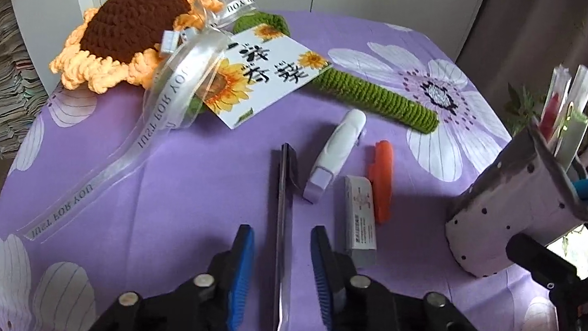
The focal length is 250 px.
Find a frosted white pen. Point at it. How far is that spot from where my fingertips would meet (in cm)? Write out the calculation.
Where the fingertips would meet: at (285, 235), depth ≈ 13.1 cm
Frosted white pen: at (336, 151), depth ≈ 15.2 cm
Forward = object depth - fingertip depth = 15.2 - 13.1 = 2.1 cm
Right of the fingertips ≈ 3.1 cm
Down from the fingertips ≈ -4.5 cm
Total distance = sqrt(forward^2 + right^2 + down^2) = sqrt(2.1^2 + 3.1^2 + (-4.5)^2) = 5.9 cm
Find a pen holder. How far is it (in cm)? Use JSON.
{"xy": [480, 217], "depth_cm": 11.8}
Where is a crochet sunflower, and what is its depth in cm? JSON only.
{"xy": [113, 47], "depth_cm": 17.6}
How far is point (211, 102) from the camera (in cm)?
16.6
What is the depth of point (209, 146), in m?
0.174
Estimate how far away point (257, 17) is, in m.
0.251
